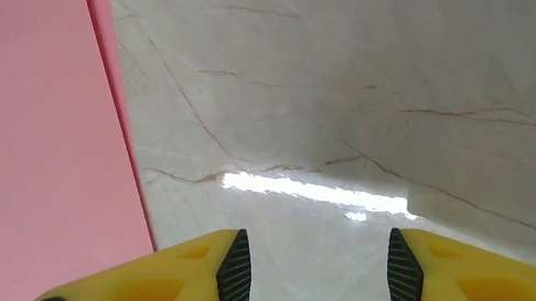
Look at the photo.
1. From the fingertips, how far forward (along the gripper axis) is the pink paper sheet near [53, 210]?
Still 5.0 centimeters.
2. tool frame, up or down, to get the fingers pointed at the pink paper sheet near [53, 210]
It's down in the gripper's frame.
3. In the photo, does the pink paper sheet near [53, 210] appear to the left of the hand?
Yes.
